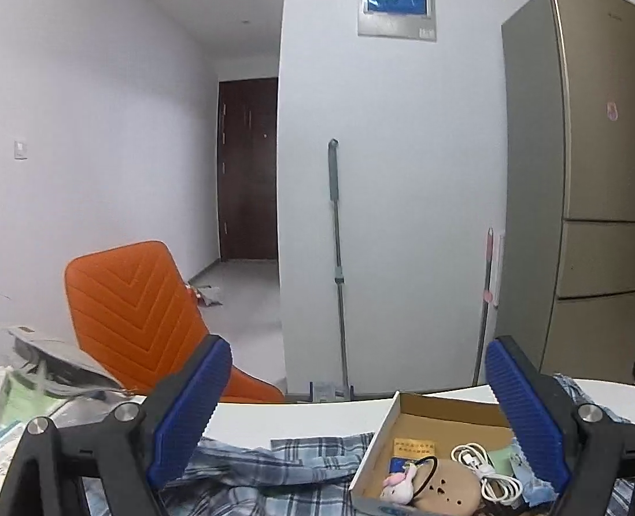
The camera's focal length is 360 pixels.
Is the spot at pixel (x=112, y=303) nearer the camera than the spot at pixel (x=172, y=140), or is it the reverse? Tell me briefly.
That's the spot at pixel (x=112, y=303).
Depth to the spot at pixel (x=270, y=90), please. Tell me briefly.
Estimated at 12 feet.
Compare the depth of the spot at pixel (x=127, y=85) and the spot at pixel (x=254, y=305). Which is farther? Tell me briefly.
It would be the spot at pixel (x=254, y=305).
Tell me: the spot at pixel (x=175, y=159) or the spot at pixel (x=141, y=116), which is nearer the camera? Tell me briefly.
The spot at pixel (x=141, y=116), it seems.
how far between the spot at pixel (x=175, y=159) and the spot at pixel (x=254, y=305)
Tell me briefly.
Around 5 feet, point to point.
